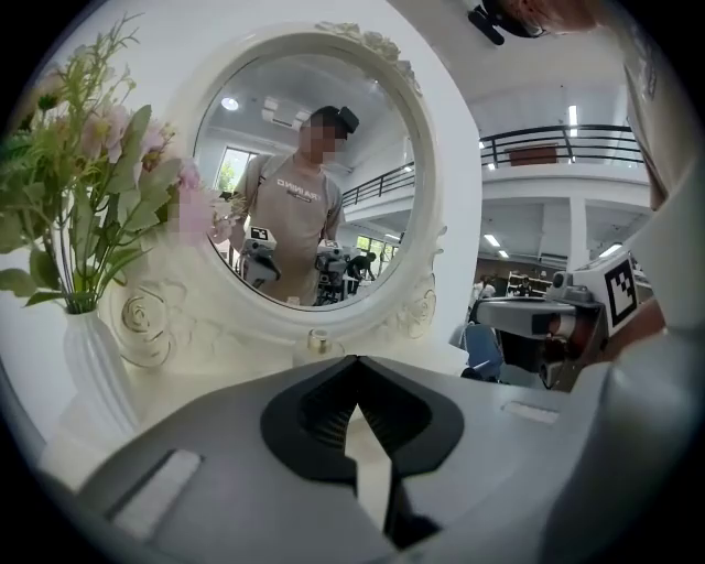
**Does this frame include the container? Write 1 for yes and 0 for no.**
1

